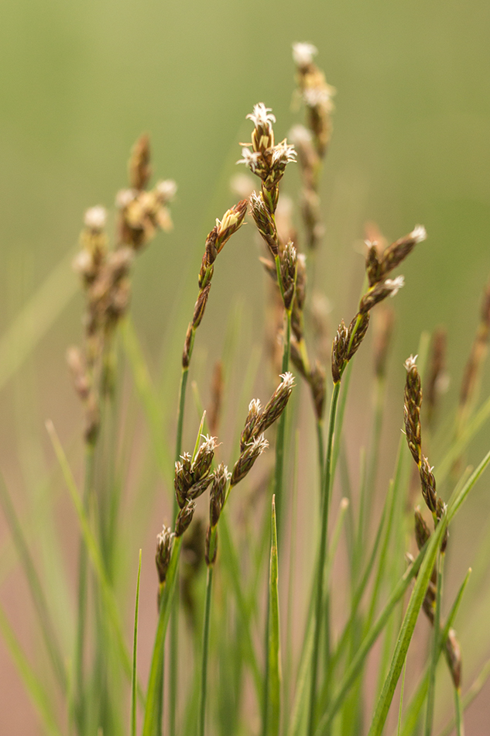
Looking at the out-of-focus grass blade at [92, 552], how wide is it in metres? Leave out the unit.
0.002
Which object, the drooping seed head at [412, 408] or the out-of-focus grass blade at [92, 552], has more distance to the camera?
out-of-focus grass blade
What's the camera depth reading for the thin stalk at [282, 432] in metres? Leave out the unit.
0.146
Let's figure out how wide the thin stalk at [282, 432] is. Measure in metres. Leave out the unit.
0.001
